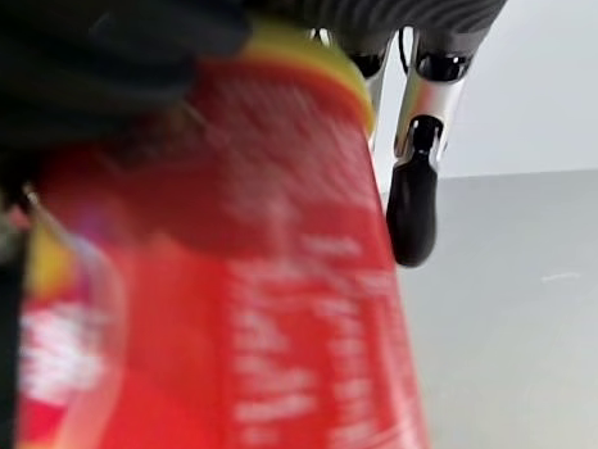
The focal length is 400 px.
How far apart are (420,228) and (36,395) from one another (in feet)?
0.32

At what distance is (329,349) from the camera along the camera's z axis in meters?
0.06

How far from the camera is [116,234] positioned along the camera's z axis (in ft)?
0.21

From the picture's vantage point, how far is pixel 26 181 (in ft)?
0.23

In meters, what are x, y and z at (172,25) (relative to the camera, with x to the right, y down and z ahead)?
(-0.016, -0.025, 0.052)

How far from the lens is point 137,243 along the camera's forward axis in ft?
0.21

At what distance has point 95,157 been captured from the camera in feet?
0.22

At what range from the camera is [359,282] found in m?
0.07

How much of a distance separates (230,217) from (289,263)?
12 mm

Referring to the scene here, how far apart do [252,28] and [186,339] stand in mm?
49

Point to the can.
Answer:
[245, 341]

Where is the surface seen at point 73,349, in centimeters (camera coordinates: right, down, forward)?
(-3.4, 1.9, 6.2)

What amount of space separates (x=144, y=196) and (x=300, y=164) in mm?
26

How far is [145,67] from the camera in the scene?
56mm

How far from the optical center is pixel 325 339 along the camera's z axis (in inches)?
2.53
